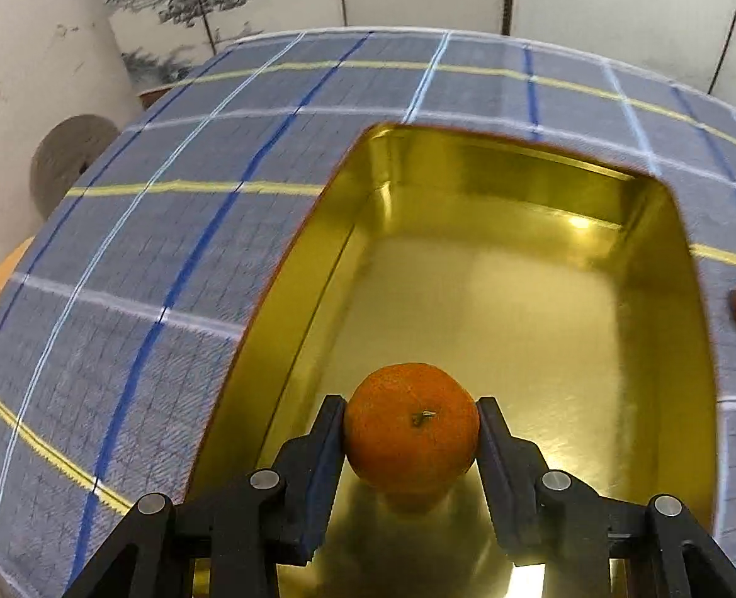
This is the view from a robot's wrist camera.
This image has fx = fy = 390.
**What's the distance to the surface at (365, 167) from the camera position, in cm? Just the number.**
20.6

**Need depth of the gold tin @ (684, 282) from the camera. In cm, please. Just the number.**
13.8

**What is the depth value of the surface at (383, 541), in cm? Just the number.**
13.3

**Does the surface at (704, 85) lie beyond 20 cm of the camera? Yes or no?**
Yes.

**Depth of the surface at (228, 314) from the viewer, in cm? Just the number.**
20.2

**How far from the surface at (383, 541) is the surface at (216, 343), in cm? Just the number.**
12.7

